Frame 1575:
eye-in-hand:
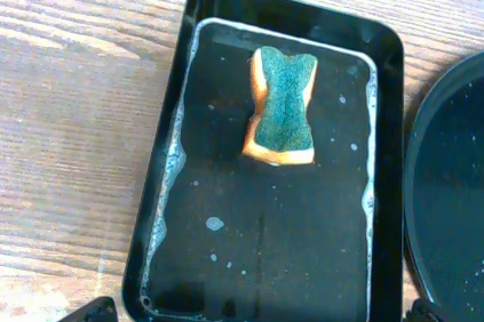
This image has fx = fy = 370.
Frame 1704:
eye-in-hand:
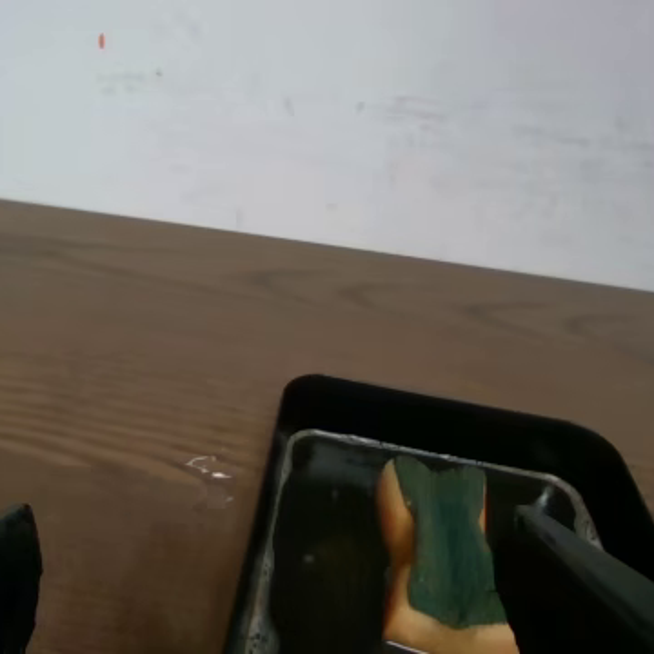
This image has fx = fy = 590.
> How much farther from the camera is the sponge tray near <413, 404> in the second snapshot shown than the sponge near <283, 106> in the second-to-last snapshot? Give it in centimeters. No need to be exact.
5 centimetres
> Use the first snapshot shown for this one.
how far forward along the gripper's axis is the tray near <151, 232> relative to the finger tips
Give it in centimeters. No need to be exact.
15 centimetres
